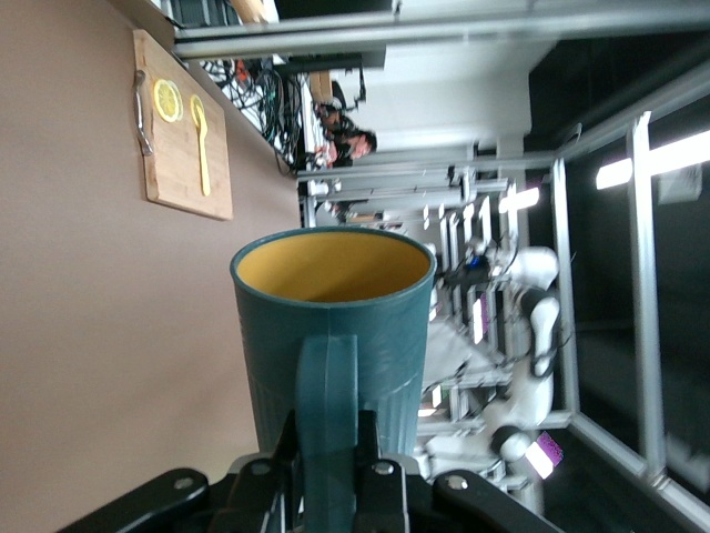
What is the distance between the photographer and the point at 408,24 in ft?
2.306

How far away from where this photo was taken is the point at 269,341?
0.456ft

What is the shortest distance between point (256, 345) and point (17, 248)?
350 millimetres

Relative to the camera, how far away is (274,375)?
14.3 cm

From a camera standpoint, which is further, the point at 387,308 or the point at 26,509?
the point at 26,509

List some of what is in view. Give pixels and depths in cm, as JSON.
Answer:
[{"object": "cup", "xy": [333, 321], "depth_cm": 12.9}, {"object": "cutting board", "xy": [183, 134], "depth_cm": 69.9}]

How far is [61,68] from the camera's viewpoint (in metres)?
0.447

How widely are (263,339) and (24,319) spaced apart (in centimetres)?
35.0

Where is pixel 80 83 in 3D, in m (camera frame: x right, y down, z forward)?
(-0.310, -0.209, 0.476)

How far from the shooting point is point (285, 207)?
160.9 cm

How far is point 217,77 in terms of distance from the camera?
0.926 metres

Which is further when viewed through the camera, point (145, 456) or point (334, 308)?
point (145, 456)

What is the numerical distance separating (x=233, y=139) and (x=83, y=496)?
0.808 metres

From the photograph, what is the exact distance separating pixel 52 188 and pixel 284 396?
0.409 meters

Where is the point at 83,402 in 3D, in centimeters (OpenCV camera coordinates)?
(-28.1, 13.4, 43.6)

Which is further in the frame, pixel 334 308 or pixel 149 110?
pixel 149 110

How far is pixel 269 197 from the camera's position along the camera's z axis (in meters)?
1.350

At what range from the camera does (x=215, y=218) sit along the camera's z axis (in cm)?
84.2
